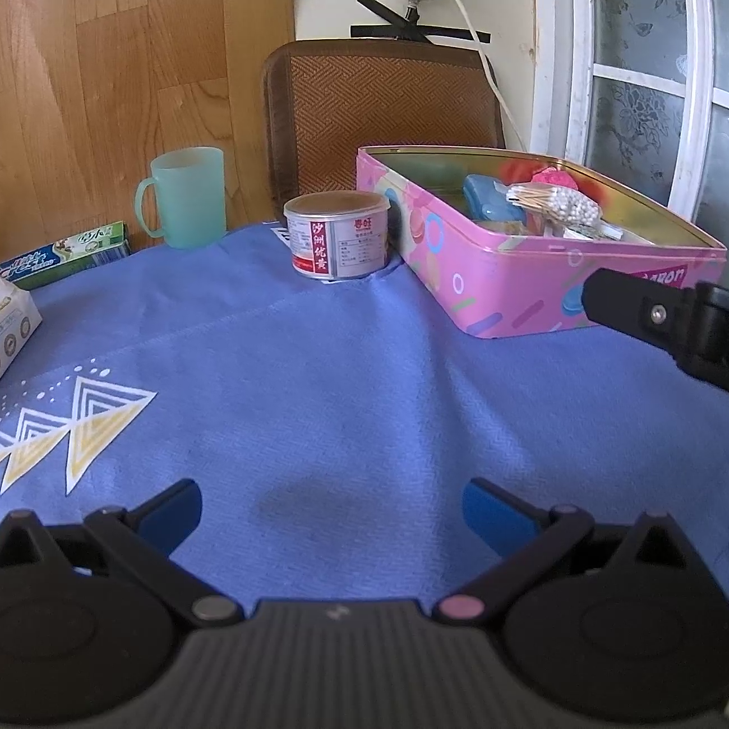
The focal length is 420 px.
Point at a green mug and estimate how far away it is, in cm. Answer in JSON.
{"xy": [184, 196], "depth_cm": 36.1}
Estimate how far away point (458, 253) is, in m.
0.23
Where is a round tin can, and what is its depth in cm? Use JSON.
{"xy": [337, 234], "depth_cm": 28.1}
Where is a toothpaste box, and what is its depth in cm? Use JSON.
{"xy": [64, 255], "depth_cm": 37.0}
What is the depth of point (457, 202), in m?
0.43
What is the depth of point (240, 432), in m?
0.19
